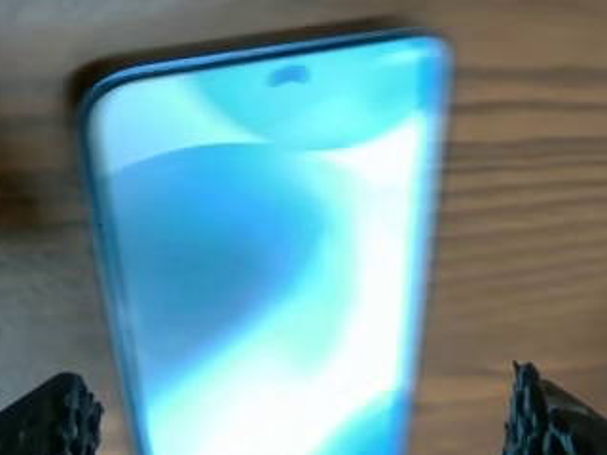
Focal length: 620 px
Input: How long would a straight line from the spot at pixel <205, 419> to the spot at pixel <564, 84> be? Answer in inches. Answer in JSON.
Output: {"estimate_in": 5}
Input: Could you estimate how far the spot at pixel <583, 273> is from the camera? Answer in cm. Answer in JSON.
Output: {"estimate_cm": 22}
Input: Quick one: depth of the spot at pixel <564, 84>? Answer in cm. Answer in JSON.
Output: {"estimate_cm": 17}
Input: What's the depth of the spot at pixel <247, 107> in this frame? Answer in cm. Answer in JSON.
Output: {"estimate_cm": 11}
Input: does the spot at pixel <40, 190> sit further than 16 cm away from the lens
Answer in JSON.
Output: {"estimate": false}
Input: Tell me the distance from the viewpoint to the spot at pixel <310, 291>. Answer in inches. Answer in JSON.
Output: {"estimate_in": 5}
